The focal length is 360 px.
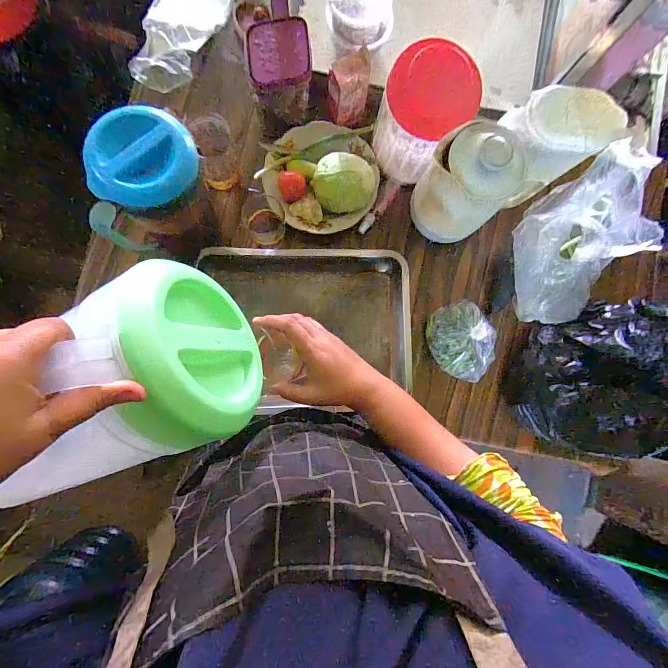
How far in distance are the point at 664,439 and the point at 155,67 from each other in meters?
1.083

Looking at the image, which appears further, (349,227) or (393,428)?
(349,227)

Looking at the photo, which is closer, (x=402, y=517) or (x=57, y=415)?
(x=57, y=415)

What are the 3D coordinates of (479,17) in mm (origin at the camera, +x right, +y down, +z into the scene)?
(277, -604, 692)

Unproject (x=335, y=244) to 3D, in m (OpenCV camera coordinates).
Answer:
(0.003, -0.169, 0.678)

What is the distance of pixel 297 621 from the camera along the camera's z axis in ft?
0.614

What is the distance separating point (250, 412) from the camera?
0.317 meters

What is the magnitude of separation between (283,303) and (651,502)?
4.259ft

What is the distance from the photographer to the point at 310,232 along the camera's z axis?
0.669 metres

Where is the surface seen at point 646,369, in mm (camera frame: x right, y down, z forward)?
(515, 58, 587)

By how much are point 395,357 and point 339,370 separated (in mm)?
304

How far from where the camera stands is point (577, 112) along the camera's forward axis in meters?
0.534

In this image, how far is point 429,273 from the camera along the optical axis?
697 mm

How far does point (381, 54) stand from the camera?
2.117 feet

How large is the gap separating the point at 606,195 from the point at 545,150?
7.44 inches

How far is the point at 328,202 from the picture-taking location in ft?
2.130

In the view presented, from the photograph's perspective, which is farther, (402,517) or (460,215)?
(460,215)

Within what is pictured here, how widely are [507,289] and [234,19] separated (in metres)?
0.738

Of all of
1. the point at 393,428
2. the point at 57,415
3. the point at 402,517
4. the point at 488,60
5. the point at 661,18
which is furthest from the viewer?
the point at 488,60

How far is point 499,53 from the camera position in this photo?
68.9 cm

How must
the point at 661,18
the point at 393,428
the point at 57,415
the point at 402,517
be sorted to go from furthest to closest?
the point at 661,18, the point at 393,428, the point at 402,517, the point at 57,415

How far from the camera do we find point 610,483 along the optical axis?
121.4cm

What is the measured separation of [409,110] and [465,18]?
0.313 metres
